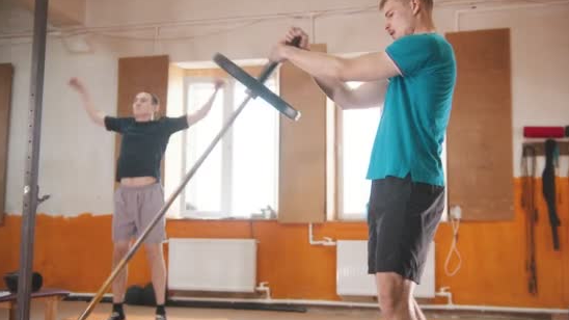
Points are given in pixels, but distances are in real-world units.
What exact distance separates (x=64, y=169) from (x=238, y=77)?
13.4ft

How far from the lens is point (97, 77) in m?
5.62

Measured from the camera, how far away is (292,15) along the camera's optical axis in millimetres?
5137

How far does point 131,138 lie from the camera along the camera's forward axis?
387 centimetres

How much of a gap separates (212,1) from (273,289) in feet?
8.71

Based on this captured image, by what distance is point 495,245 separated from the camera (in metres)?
4.54

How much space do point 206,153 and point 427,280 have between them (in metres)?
2.78

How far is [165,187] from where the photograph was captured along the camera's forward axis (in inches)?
210

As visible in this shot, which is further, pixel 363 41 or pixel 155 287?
pixel 363 41

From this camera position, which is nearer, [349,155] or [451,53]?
[451,53]

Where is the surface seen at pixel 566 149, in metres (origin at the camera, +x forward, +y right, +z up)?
(4.47, 2.16, 0.08)

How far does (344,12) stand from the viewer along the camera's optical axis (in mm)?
5020

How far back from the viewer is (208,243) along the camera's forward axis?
16.5 feet

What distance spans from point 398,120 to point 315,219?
316cm

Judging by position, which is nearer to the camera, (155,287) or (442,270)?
(155,287)

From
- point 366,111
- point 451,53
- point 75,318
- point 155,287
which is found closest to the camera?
point 451,53

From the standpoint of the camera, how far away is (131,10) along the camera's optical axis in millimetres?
5621

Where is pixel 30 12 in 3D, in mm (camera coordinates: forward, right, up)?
(5586, -2408, 1394)

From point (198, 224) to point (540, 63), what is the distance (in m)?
3.14

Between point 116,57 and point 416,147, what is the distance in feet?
14.6

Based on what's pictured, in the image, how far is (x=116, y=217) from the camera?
381 centimetres

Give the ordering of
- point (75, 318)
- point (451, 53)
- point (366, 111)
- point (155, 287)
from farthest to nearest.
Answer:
1. point (366, 111)
2. point (75, 318)
3. point (155, 287)
4. point (451, 53)

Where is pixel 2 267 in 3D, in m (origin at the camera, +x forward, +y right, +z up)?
(5.62, -2.68, -1.02)
